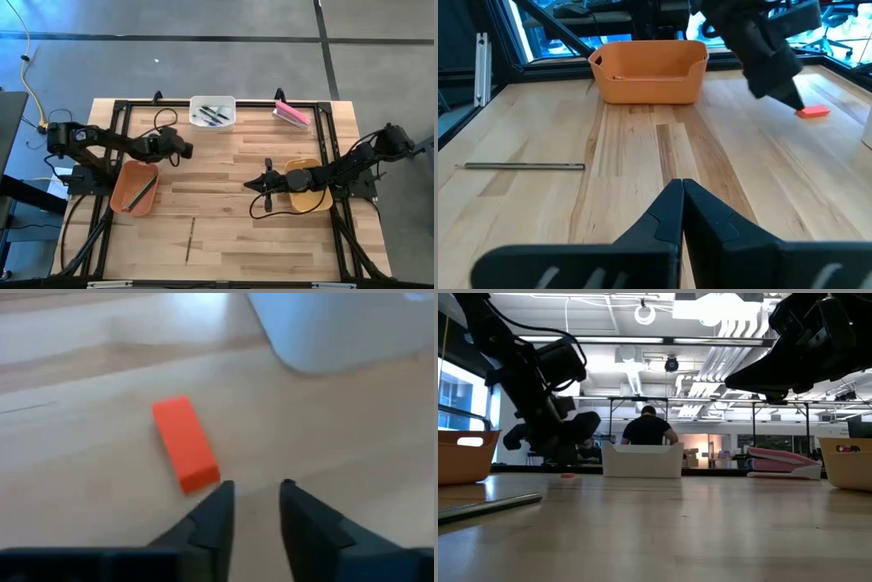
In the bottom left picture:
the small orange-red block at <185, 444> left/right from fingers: 4 centimeters to the left.
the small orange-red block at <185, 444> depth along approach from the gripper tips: 3 centimeters.
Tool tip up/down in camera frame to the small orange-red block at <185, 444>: Up.
